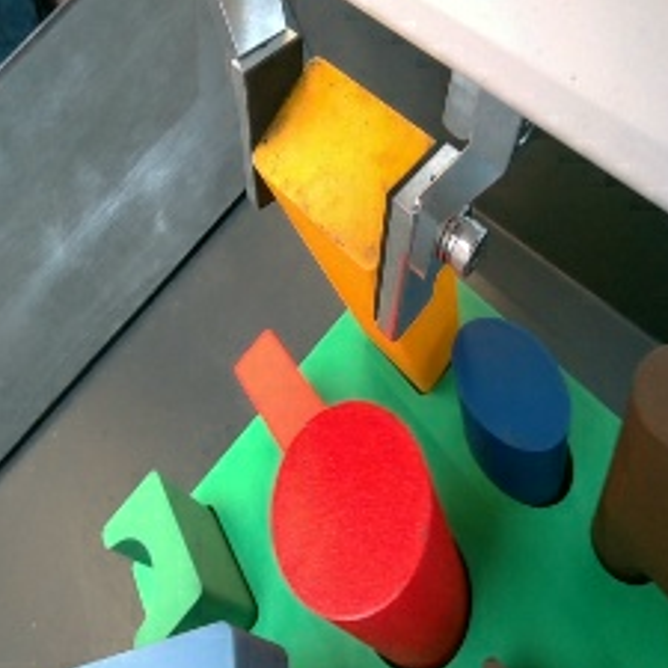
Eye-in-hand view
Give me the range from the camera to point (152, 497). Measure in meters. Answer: Roughly 0.224 m from the viewpoint.
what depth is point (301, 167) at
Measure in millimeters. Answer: Roughly 135 mm from the viewpoint.
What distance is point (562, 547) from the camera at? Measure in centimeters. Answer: Close to 20.3 cm.
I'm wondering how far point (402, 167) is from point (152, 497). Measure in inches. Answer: 6.8 in
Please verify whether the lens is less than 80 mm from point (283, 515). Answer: no
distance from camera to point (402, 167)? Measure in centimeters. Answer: Roughly 13.0 cm from the viewpoint.
